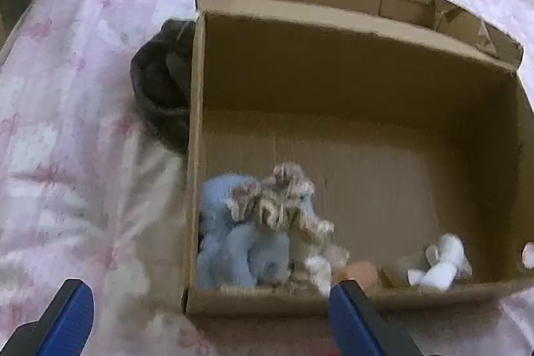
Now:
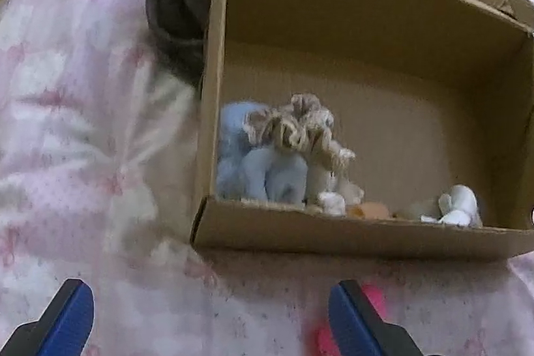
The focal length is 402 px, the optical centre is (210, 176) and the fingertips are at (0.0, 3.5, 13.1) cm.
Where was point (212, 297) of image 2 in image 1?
out of view
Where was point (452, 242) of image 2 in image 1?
[435, 301]
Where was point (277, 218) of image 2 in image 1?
[257, 300]
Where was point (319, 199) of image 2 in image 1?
[304, 265]
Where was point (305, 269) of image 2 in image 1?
[294, 332]
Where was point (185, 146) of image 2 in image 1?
[174, 219]
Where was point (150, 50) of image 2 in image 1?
[138, 120]
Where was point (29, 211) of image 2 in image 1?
[30, 288]
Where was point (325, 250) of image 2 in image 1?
[312, 313]
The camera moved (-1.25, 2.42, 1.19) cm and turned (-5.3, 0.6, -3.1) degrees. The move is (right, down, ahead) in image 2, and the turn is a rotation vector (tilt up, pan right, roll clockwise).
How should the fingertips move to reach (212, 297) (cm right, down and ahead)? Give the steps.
In image 1: out of view, so can't triangulate
Depth by eye ~ 22.7 cm
Right of the camera ~ 0.1 cm
Down from the camera ~ 7.1 cm
Offset = (right, down, depth) - fingertips = (0.1, 7.1, 22.7) - (0.0, 3.5, 13.1) = (0.1, 3.6, 9.6) cm
Would the fingertips close on that exact spot? no
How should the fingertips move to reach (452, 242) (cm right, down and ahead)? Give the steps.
In image 1: (435, 301)
Lens distortion: too large to triangulate
Depth by eye ~ 20.4 cm
Right of the camera ~ 14.3 cm
Down from the camera ~ 3.9 cm
Offset = (right, down, depth) - fingertips = (14.3, 3.9, 20.4) - (0.0, 3.5, 13.1) = (14.3, 0.4, 7.3) cm
Would the fingertips close on that exact spot? no
